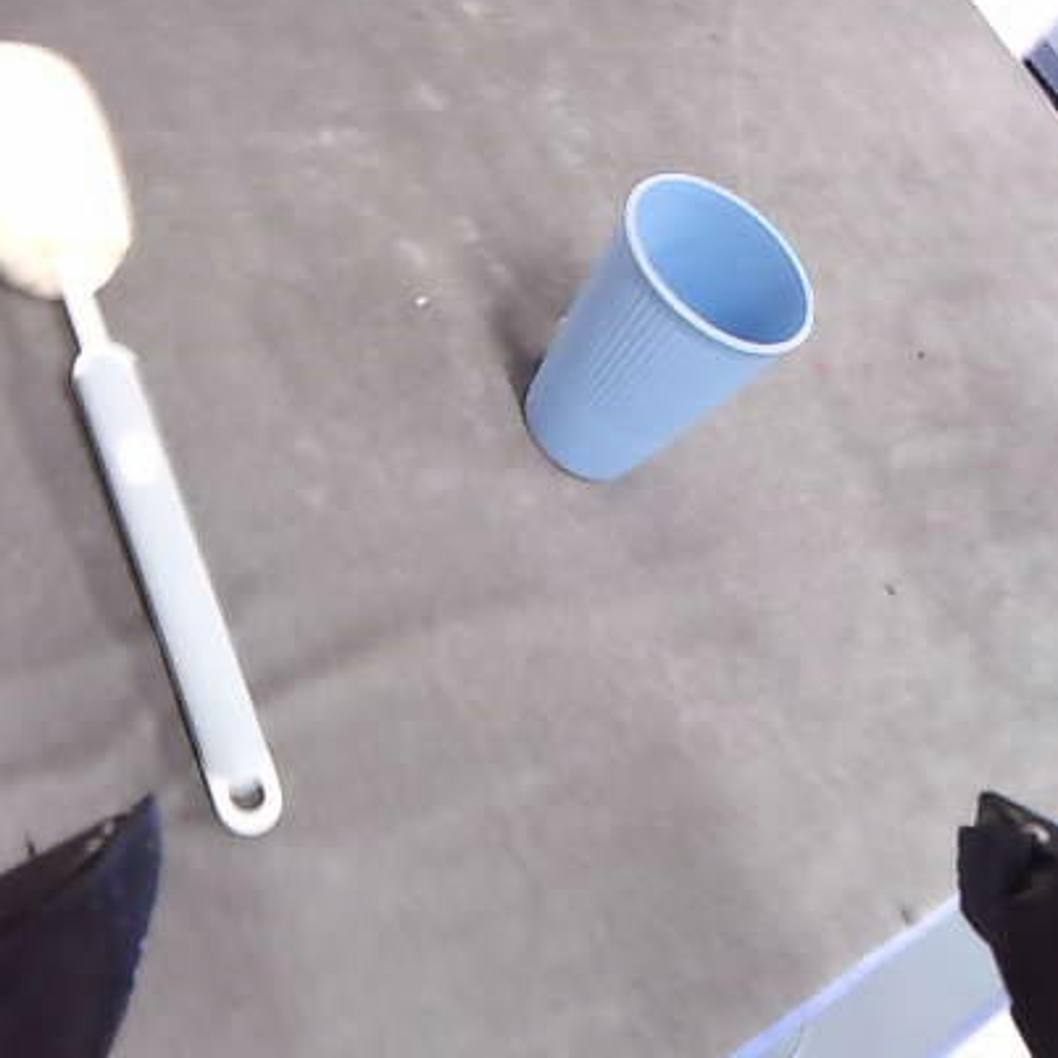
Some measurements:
<question>If the grey handle and the ribbed blue plastic cup traded places in a tray, with the ribbed blue plastic cup moving to where the grey handle is, which way in the image would the ribbed blue plastic cup move, right or left?</question>
<answer>Left.</answer>
<question>Someone directly behind the camera, looking where it looks, wants to face the grey handle. Should they turn right or left?</question>
<answer>Left.</answer>
<question>With scissors working down from the picture's top, which of the ribbed blue plastic cup or the grey handle do they reach first?</question>
<answer>The ribbed blue plastic cup.</answer>
